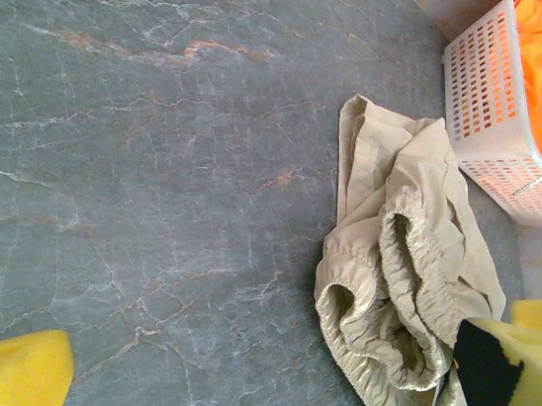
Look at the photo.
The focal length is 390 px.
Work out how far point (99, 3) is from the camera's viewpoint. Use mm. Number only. 219
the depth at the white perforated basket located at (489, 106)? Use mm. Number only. 472
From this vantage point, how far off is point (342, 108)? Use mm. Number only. 372
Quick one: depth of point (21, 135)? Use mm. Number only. 180
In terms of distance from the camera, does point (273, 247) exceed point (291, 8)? No.
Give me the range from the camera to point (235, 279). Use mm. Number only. 252
